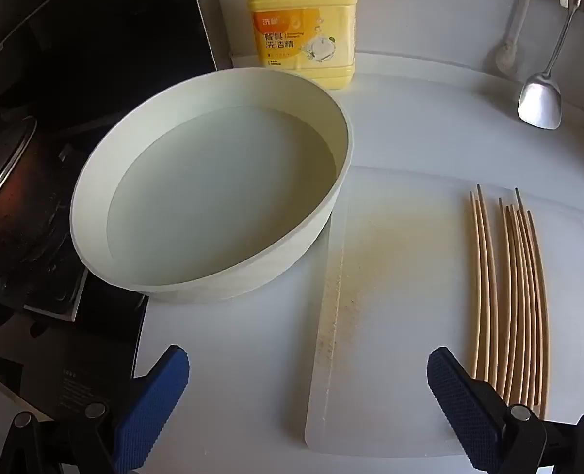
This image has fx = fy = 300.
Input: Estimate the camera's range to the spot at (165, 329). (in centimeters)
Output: 24.9 cm.
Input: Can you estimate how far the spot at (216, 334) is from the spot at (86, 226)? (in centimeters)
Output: 17.4 cm.
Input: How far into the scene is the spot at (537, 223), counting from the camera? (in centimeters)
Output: 25.2 cm.
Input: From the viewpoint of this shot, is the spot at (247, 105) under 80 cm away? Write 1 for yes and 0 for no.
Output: 1
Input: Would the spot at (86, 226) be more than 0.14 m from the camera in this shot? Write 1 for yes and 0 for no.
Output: 1
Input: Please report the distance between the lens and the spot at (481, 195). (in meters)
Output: 0.269 m.
